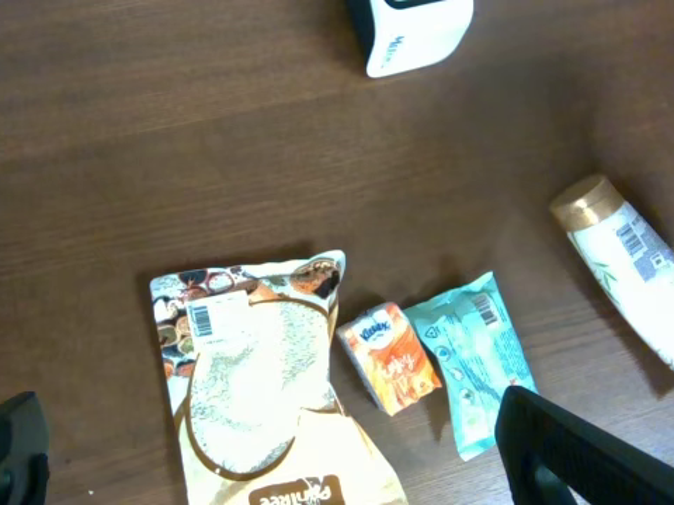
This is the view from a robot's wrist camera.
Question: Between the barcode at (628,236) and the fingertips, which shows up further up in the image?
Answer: the barcode at (628,236)

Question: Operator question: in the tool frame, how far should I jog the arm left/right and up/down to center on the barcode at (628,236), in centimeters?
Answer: 29.9 to the right, then 8.3 down

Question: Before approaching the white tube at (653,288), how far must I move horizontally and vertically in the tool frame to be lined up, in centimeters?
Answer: 31.5 to the right, then 11.8 down

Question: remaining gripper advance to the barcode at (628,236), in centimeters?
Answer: 27.9

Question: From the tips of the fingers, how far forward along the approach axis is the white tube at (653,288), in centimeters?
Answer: 25.3

